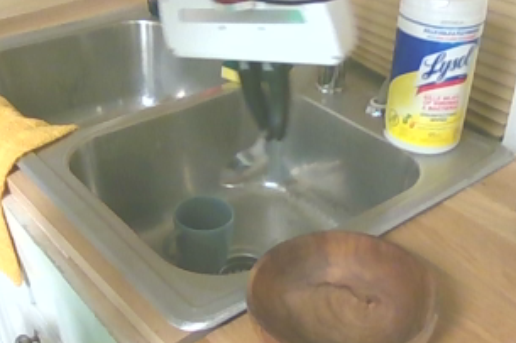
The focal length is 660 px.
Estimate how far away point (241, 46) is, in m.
0.652
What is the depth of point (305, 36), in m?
0.607
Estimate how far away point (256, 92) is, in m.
0.688
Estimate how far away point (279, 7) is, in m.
0.605
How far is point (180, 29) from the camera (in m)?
0.679
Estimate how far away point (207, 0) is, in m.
0.639
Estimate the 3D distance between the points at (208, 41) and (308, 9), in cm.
12.7
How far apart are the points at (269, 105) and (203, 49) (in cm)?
8.8
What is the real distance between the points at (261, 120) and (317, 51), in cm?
12.2
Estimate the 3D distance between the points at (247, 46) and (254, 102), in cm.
6.8
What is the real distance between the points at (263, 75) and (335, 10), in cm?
10.9
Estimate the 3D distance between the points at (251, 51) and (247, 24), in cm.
2.8
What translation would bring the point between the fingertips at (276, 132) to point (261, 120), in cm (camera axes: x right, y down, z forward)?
-1.7, -1.1, -1.5
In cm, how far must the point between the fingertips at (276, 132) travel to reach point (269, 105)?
4.3
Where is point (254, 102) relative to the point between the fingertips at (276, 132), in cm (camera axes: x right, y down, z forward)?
-2.4, -2.9, -2.7
